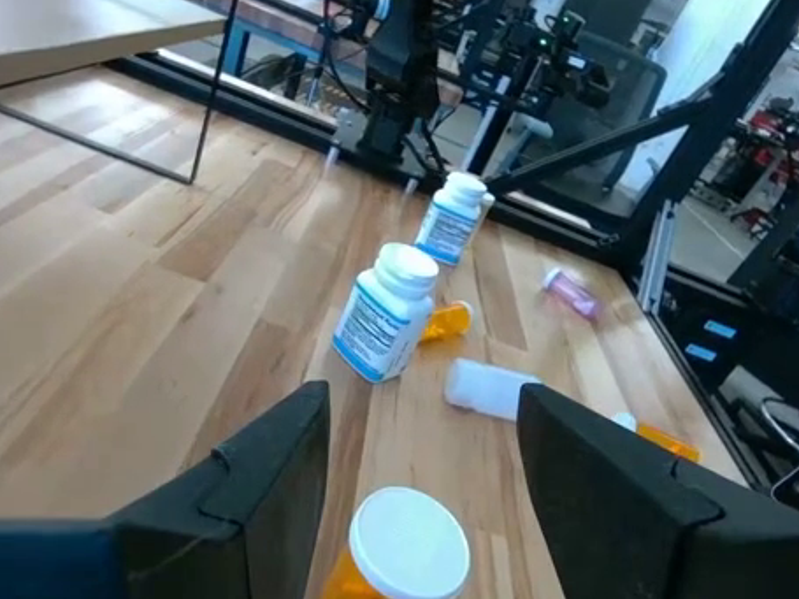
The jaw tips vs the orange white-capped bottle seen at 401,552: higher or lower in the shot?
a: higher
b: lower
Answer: a
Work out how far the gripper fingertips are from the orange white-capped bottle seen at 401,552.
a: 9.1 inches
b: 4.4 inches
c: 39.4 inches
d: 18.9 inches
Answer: b
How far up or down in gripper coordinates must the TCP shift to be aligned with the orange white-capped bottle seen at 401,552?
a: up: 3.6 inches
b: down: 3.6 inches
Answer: b
